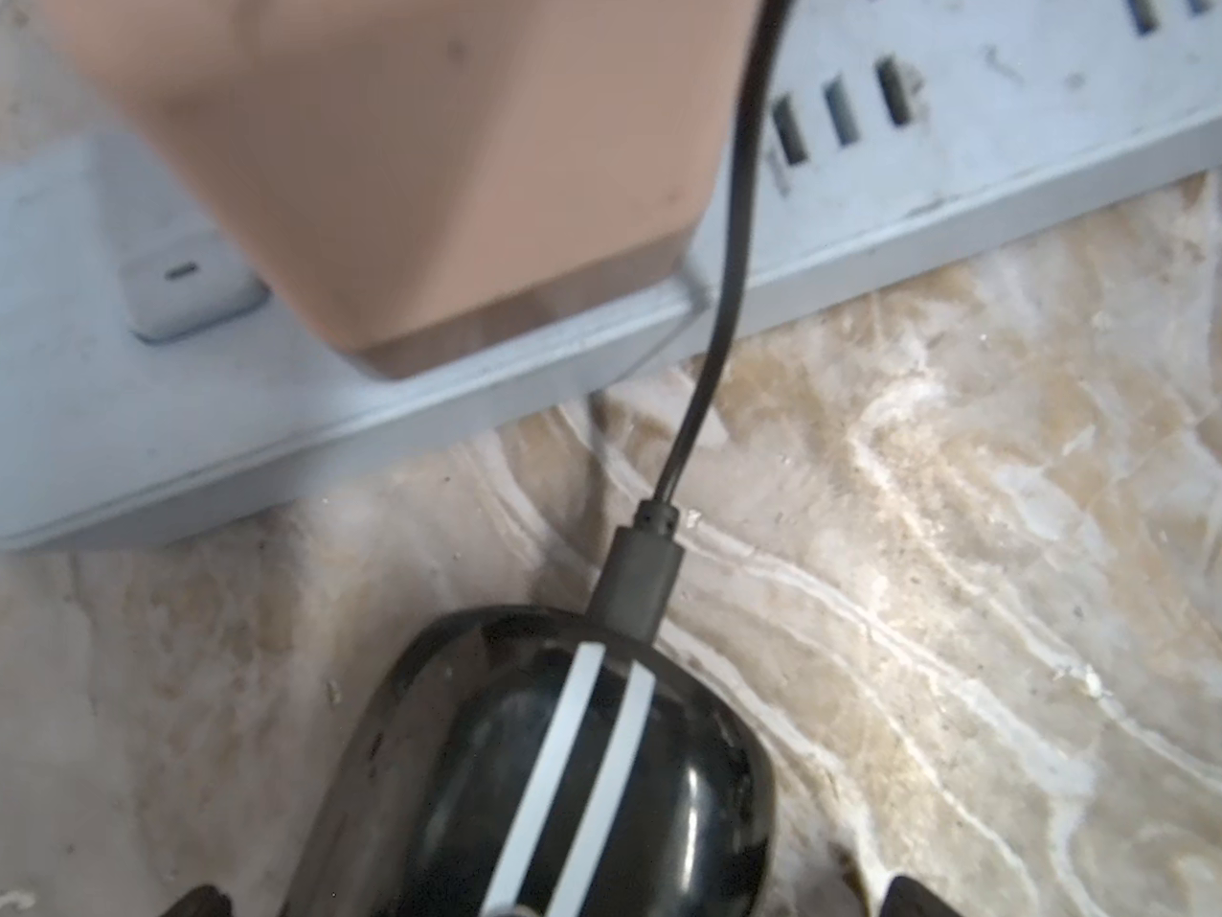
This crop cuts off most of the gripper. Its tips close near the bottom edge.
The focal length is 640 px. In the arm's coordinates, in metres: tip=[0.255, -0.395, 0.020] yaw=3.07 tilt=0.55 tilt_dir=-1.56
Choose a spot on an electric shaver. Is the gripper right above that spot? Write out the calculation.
Electric shaver: pixel (594, 769)
Where the gripper would land: (555, 914)
Error right in the image: about 0.006 m
Error up in the image: about 0.027 m
Image right, in the arm's axes = (cos(yaw), sin(yaw)) = (cos(3.07), sin(3.07)) = (-0.997, 0.072)
Image up, in the arm's axes = (-sin(yaw), cos(yaw)) = (-0.072, -0.997)
Move = error right * image right + error up * image up = 0.006 * (-0.997, 0.072) + 0.027 * (-0.072, -0.997) = (-0.008, -0.026) m
New position = tip + move = (0.255, -0.395) + (-0.008, -0.026) = (0.247, -0.421) m
Distance to move = sqrt((-0.008)^2 + (-0.026)^2) = 0.027 m
Lined up (within 0.02 m)? 0.027 >= 0.02, so no
